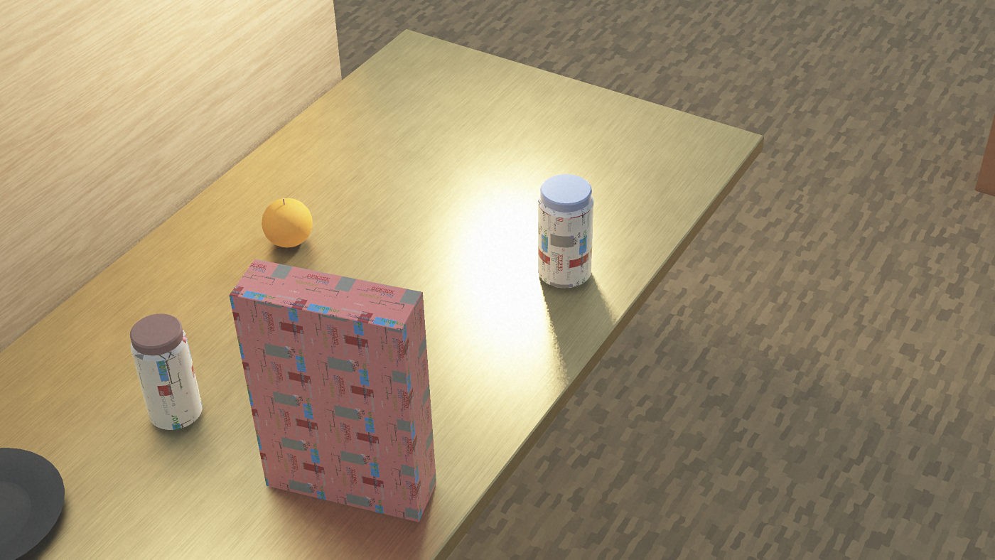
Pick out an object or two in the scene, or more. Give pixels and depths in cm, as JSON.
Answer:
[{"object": "jar", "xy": [565, 231], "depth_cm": 176.6}]

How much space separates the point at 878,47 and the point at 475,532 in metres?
2.129

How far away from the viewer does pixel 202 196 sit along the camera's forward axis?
2.010 metres

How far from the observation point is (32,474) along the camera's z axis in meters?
1.585

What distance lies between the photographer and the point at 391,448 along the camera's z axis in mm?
1464

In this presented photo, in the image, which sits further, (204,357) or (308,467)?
(204,357)

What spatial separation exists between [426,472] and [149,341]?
0.355 m

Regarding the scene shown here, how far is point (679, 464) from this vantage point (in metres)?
2.763

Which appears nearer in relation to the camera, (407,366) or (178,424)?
(407,366)

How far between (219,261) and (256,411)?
44.9 cm

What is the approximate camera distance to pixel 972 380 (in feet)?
9.615

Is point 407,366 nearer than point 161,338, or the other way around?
point 407,366

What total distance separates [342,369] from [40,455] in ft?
1.438

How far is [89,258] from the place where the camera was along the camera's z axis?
2.101 m

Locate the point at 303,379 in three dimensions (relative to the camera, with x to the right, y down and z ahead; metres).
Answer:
(-0.205, 0.106, 1.437)

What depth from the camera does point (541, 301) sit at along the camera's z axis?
181.8cm

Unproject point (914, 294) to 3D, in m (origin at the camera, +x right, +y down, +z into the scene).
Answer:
(0.967, 0.034, 3.147)

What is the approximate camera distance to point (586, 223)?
1.772 meters
